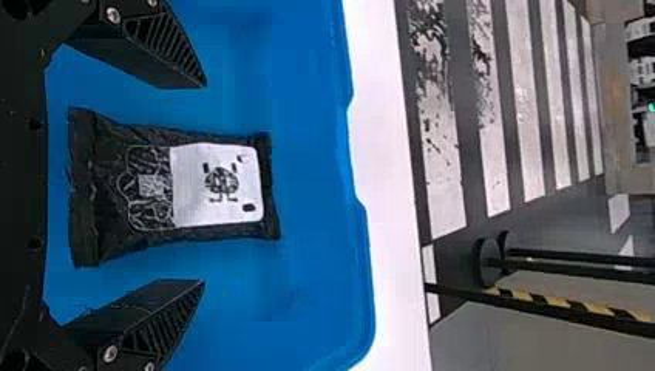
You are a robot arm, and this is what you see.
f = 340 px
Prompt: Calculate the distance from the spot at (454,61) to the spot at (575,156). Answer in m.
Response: 2.90

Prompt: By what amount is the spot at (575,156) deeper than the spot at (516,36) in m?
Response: 1.12

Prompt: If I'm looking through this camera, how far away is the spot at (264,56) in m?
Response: 0.30

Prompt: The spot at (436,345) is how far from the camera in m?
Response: 1.78

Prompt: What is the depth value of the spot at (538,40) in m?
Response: 3.25

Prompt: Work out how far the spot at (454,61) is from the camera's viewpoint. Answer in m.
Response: 2.10

